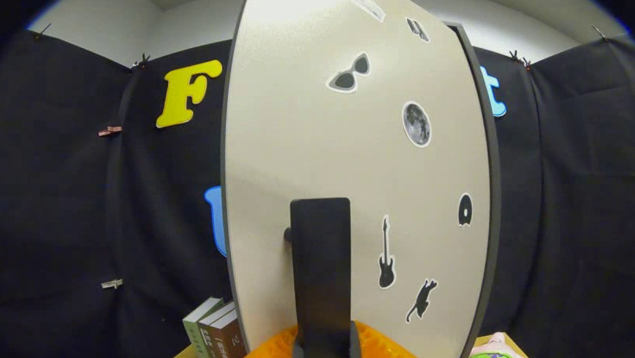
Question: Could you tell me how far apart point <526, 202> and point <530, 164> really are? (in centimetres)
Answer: 20.4 centimeters

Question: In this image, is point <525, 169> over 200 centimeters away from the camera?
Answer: nope

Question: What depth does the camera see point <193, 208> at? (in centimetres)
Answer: 86.4 centimeters

